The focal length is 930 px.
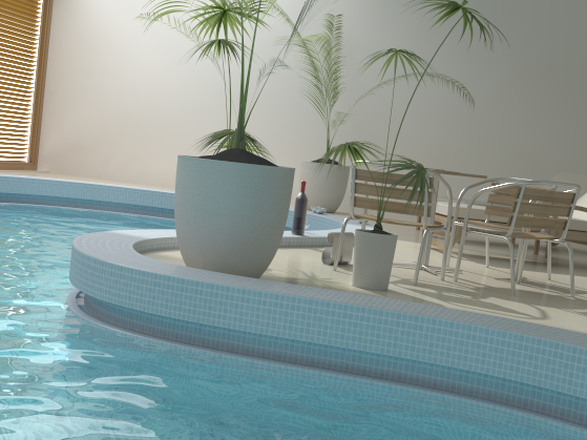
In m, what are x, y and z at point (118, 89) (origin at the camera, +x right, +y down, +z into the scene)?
(-2.71, -2.02, 14.24)

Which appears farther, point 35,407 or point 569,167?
point 569,167

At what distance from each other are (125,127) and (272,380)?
422 inches

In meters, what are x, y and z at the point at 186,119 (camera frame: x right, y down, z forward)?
(-1.62, -1.52, 13.99)

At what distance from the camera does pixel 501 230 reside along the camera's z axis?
6.84m

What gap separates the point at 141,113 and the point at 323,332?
10410mm

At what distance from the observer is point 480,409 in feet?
13.2

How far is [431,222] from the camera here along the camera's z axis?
6778 millimetres

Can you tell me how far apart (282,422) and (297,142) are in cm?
1034

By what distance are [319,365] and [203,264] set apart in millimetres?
968

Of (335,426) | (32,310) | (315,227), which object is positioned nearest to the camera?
(335,426)

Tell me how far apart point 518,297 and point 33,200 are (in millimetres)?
7190

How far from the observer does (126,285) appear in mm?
4574

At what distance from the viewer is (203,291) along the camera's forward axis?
4400 millimetres

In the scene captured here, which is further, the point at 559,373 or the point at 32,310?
the point at 32,310

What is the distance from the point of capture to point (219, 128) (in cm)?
1387

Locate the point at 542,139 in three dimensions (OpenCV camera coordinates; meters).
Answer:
(3.31, -1.08, 12.80)

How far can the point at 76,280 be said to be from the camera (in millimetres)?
4950

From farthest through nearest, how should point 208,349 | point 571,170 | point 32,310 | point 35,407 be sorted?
1. point 571,170
2. point 32,310
3. point 208,349
4. point 35,407

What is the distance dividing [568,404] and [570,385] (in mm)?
147

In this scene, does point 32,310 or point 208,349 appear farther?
point 32,310

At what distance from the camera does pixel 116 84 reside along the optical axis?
46.7ft

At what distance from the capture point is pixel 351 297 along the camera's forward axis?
4438 millimetres
